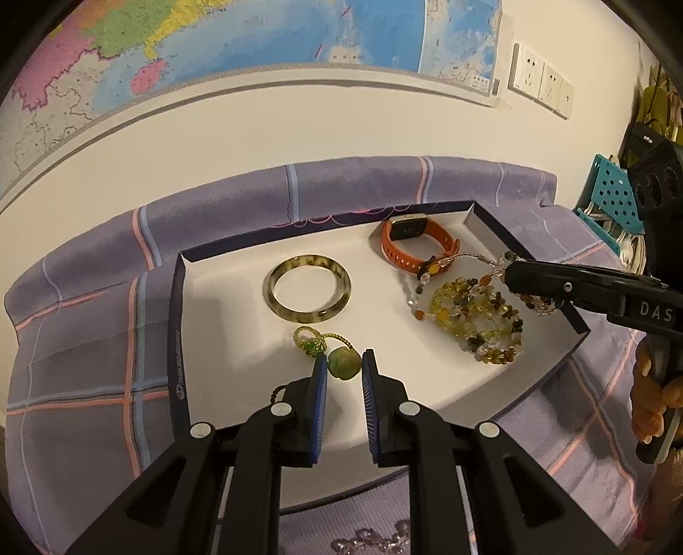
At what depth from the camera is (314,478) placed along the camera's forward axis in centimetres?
11.5

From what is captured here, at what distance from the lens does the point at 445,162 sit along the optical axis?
303 mm

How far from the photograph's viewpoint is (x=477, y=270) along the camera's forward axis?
0.224 metres

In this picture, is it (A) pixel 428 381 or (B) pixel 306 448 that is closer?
(B) pixel 306 448

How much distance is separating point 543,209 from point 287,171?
0.407 m

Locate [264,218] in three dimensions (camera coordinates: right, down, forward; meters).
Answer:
(-0.082, -0.081, 0.259)

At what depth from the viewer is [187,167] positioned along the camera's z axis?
0.685ft

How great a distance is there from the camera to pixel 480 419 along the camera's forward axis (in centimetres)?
13.7

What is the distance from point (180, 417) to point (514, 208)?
0.449m

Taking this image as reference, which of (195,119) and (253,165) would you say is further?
(253,165)

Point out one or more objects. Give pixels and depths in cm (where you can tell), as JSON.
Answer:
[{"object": "white wall", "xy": [256, 120], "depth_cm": 20.4}, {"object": "teal perforated basket", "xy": [611, 197]}, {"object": "mottled bangle", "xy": [310, 287]}, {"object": "green beaded ring", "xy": [308, 342]}, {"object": "orange watch", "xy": [416, 246], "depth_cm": 23.6}, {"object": "cloth", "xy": [86, 342]}]

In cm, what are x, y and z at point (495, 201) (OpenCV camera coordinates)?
(26.1, -15.9, 37.0)

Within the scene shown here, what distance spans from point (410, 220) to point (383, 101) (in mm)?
148

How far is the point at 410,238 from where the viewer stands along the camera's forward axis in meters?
0.242

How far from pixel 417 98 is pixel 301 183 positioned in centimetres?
17.7

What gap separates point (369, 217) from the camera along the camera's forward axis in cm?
22.4

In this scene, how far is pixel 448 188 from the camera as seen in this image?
1.055 feet

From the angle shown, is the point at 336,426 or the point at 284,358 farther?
the point at 284,358
